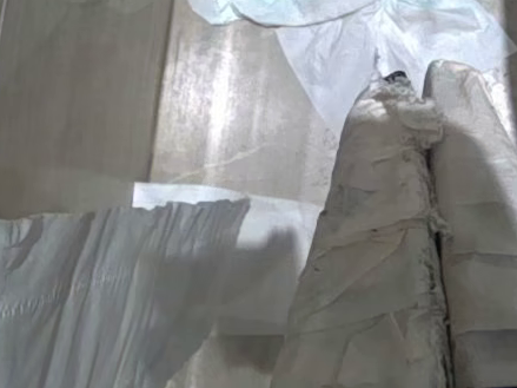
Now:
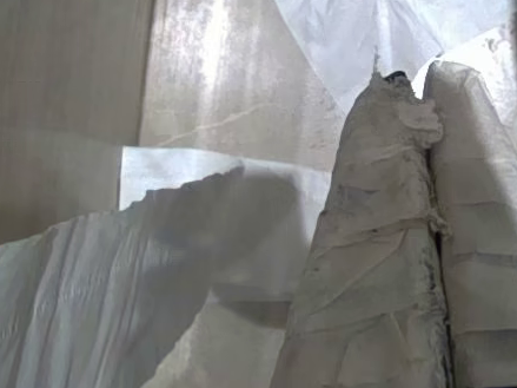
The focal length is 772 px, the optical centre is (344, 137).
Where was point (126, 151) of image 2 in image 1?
[138, 186]
